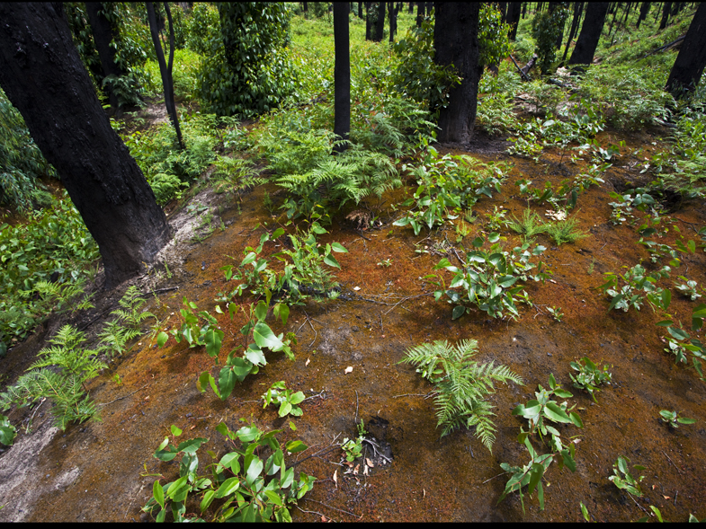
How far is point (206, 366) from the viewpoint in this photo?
2292 mm

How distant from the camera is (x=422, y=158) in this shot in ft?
13.4

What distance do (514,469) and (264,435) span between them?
1.24 m

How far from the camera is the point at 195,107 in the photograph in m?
8.73

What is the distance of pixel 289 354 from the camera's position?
7.07 ft

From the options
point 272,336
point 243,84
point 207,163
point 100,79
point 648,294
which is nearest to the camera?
point 272,336

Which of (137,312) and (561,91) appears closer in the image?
(137,312)

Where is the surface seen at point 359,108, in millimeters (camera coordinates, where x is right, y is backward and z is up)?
(90, -4953, 2361)

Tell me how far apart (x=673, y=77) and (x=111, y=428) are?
10.1 metres

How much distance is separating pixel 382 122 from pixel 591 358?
329cm

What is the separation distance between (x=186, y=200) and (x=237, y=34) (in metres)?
4.27

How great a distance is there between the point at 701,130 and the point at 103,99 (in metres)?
12.4

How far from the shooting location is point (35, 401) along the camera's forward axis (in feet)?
7.68

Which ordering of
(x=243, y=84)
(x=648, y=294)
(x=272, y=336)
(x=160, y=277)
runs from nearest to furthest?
(x=272, y=336)
(x=648, y=294)
(x=160, y=277)
(x=243, y=84)

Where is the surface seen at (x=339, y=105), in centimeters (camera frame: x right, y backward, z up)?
(-17, -397, 193)

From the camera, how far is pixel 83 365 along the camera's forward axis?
7.55 ft

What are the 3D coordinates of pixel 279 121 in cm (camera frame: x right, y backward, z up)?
(-129, -569, 248)

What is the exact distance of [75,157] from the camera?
2854 millimetres

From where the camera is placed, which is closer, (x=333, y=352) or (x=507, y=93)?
(x=333, y=352)

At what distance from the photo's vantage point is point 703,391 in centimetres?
198

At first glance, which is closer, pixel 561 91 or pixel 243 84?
pixel 561 91

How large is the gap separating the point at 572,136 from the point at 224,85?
6552mm

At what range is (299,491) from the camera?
1.57 meters
